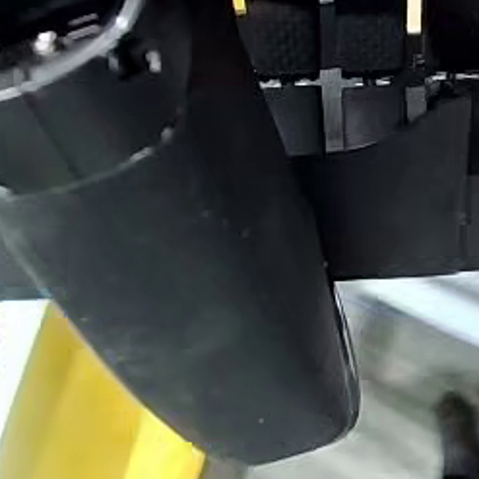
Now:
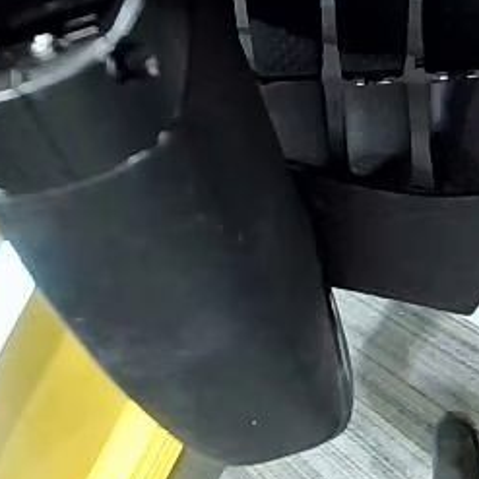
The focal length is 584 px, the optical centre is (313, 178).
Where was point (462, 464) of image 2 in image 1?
[465, 438]
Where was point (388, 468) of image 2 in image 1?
[399, 454]
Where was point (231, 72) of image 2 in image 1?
on the gripper
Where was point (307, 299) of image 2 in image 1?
on the gripper
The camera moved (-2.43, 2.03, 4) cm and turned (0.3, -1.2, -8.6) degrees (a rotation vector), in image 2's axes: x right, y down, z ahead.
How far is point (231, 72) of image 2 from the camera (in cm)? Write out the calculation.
Match in image 1: it moves with the camera, so can't triangulate
Estimated depth ≈ 6.7 cm
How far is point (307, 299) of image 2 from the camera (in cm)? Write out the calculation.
Match in image 1: it moves with the camera, so can't triangulate
Estimated depth ≈ 8.1 cm
